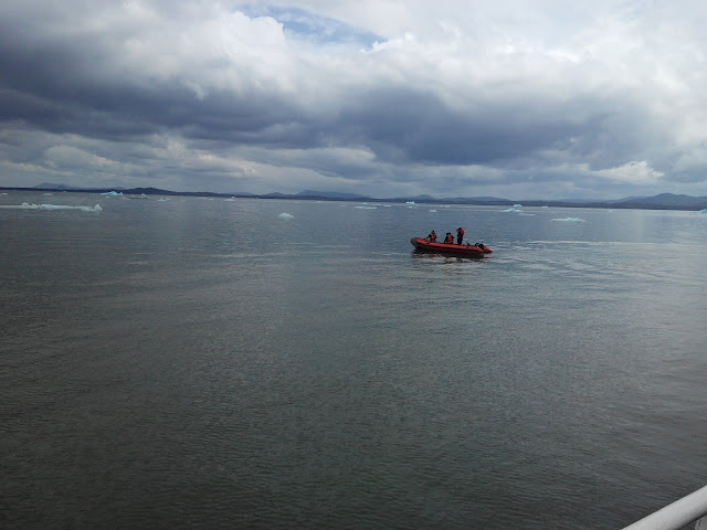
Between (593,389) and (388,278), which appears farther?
(388,278)

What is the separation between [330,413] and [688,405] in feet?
27.6

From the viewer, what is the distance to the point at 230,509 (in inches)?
342

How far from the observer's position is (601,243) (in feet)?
227

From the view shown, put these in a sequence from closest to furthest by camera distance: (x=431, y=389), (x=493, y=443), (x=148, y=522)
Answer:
1. (x=148, y=522)
2. (x=493, y=443)
3. (x=431, y=389)

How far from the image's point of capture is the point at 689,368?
16.3m

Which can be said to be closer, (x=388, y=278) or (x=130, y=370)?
(x=130, y=370)

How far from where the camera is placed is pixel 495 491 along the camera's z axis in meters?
9.34

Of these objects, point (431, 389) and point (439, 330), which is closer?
point (431, 389)

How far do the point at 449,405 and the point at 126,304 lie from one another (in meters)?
15.4

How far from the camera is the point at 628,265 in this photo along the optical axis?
145ft

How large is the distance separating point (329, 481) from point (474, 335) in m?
11.3

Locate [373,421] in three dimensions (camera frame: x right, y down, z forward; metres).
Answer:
(0.43, 3.32, 12.00)

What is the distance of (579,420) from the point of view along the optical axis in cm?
1242

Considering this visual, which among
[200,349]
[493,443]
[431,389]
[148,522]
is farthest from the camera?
[200,349]

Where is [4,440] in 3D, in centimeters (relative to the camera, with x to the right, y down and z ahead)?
(-659, 331, 1069)

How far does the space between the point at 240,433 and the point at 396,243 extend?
50383mm

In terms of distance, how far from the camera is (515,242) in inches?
2643

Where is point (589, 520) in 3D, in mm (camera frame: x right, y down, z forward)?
(3574, 3875, 8562)

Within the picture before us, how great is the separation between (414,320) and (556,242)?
52.3 m

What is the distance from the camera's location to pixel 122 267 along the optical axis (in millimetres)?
33656

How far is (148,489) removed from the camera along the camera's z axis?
30.1 ft

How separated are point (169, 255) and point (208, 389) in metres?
29.6
